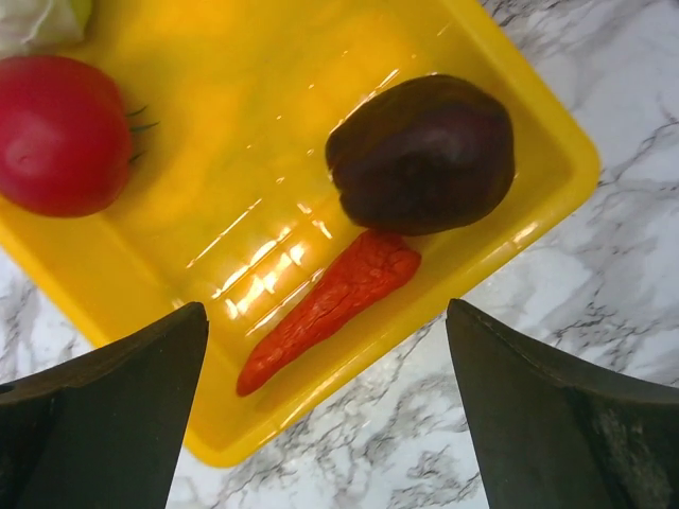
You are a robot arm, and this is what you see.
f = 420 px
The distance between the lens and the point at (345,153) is 18.7 centimeters.
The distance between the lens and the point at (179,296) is 27.1 centimeters.
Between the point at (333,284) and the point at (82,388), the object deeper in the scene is the point at (333,284).
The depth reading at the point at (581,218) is 23.6 centimeters.
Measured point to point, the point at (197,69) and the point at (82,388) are 21.7 centimeters apart.
